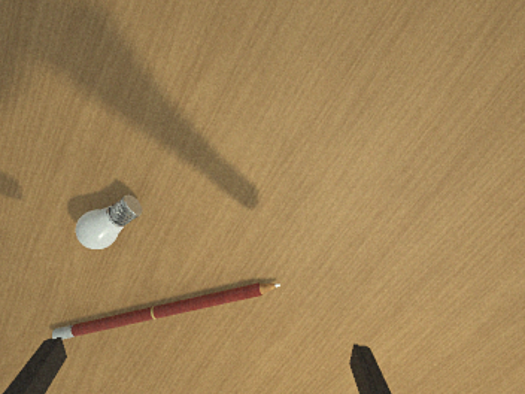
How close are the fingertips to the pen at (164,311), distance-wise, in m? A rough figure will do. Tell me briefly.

Distance from the claw tips to the pen at (164,311) is estimated at 0.08 m.

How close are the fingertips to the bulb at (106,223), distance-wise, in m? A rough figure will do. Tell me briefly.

Distance from the claw tips to the bulb at (106,223) is estimated at 0.08 m.

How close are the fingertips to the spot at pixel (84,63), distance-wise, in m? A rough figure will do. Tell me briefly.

Distance from the claw tips to the spot at pixel (84,63) is estimated at 0.13 m.

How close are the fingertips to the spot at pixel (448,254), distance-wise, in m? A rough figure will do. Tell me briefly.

Distance from the claw tips to the spot at pixel (448,254) is estimated at 0.14 m.

